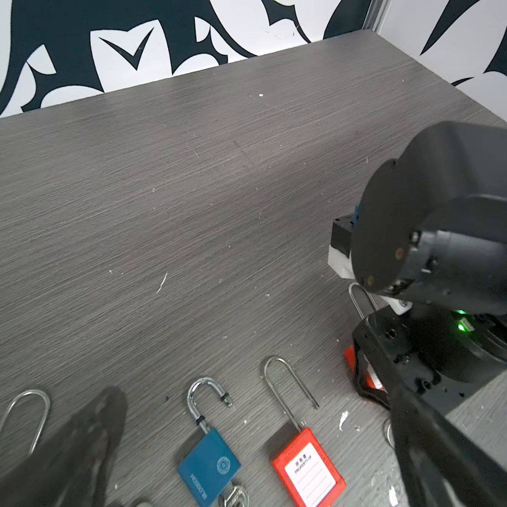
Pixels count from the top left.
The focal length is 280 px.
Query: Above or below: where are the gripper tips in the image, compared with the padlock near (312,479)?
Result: The gripper tips appear above the padlock near (312,479) in the image.
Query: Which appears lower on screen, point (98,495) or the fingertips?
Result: Point (98,495) is lower in the camera image.
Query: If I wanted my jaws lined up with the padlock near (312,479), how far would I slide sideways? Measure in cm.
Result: The left/right displacement of the padlock near (312,479) relative to the tool tip is 4.5 cm to the right.
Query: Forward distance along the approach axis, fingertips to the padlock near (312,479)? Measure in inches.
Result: Moving straight along its axis, the tool tip reaches the level of the padlock near (312,479) after 2.2 in.
